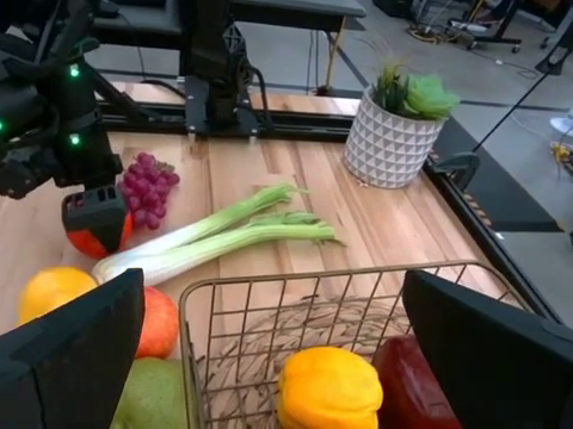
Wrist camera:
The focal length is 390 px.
(1) If a person described the long green-white leek seen at (275,227) as being to the left of the red apple seen at (160,311) here, did they get it right?
Solution: no
(2) If this photo were mirrored by mistake, on which side of the red apple seen at (160,311) would the orange seen at (60,284) appear, left or right?
Solution: right
(3) To grab the orange seen at (60,284), should the gripper move toward the left or right side of the image?
Solution: left
